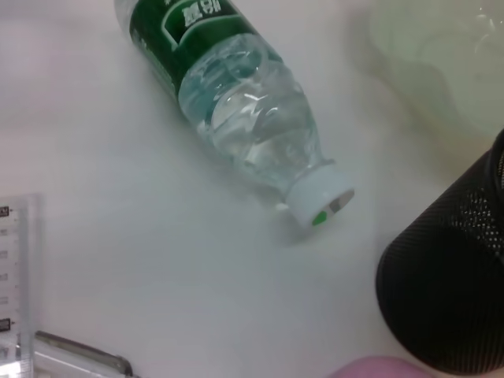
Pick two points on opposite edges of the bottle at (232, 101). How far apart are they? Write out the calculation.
Real span ≈ 5.7 cm
Edge pixels: (195, 129), (283, 63)
Span in pixels = √((283 - 195)² + (129 - 63)²) = 110 px
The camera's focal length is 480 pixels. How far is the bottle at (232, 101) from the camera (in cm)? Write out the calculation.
Distance from the camera = focal length · real span / span in pixels = 480 · 5.7 / 110 = 24.9 cm
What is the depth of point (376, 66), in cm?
34.1
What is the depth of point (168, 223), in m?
0.245
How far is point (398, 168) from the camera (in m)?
0.296
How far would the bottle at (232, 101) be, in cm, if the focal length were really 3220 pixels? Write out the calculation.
Distance from the camera = focal length · real span / span in pixels = 3220 · 5.7 / 110 = 166.9 cm
